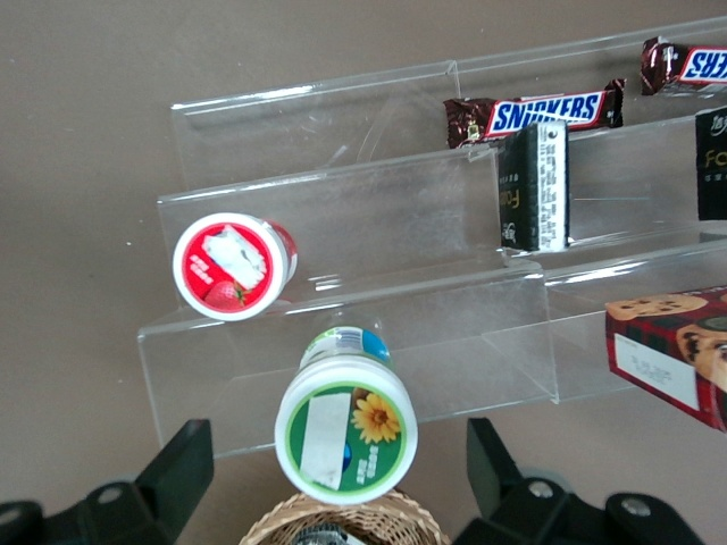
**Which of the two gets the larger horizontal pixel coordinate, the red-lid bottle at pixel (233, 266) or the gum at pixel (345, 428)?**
The gum.

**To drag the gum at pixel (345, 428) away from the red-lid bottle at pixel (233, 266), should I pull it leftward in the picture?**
No.

